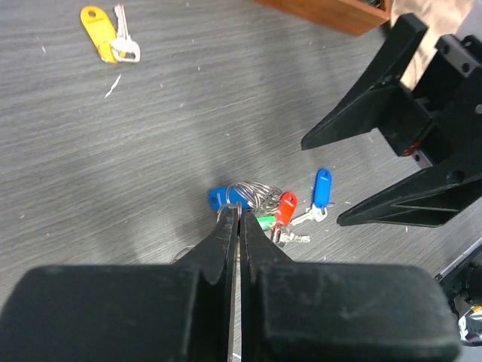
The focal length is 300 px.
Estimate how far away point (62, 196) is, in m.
0.237
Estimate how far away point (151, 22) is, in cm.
27.2
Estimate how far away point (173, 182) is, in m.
0.277
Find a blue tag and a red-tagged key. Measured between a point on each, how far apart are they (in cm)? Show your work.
Blue tag: at (321, 191), depth ≈ 35.1 cm
Red-tagged key: at (288, 203), depth ≈ 33.2 cm
Difference in the image plane ≈ 4.4 cm
Depth difference = 35.1 − 33.2 = 1.9 cm
Total distance = √(difference in the image plane² + depth difference²) = √(4.4² + 1.9²) = 4.8 cm
